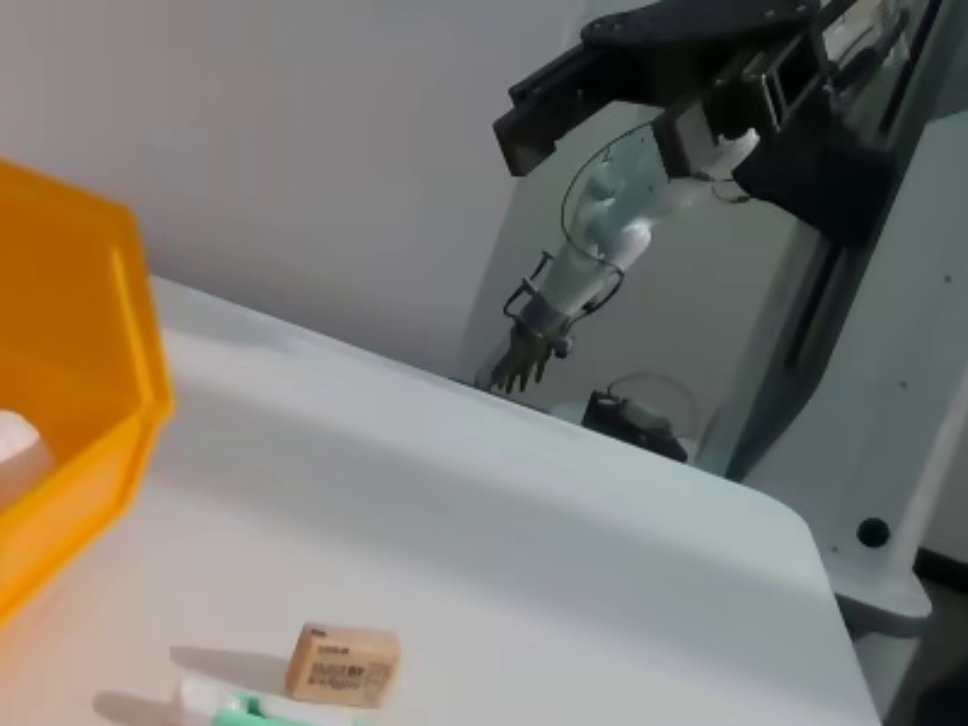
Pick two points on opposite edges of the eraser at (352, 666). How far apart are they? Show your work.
True span: about 3.4 cm
Edge pixels: (293, 660), (396, 672)
Span in the image = sqrt((396 - 293)^2 + (672 - 660)^2) = 104 px
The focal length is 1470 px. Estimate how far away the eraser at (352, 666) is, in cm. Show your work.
Distance from the camera = focal length * true span / span in the image = 1470 * 3.4 / 104 = 48.1 cm
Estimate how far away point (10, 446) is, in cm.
46.2
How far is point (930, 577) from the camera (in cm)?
300.0
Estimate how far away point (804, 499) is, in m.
2.09
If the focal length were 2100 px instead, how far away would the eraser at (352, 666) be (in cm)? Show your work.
Distance from the camera = focal length * true span / span in the image = 2100 * 3.4 / 104 = 68.7 cm
